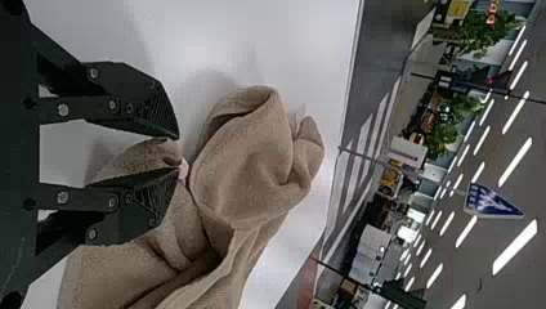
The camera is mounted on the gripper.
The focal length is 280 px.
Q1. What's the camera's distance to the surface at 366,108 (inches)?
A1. 178.7

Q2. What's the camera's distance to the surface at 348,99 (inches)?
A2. 139.1

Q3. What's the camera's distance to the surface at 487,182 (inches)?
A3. 281.1

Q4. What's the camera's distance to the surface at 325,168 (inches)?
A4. 27.9

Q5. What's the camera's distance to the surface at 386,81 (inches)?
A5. 203.3

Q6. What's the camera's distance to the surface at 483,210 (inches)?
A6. 105.9

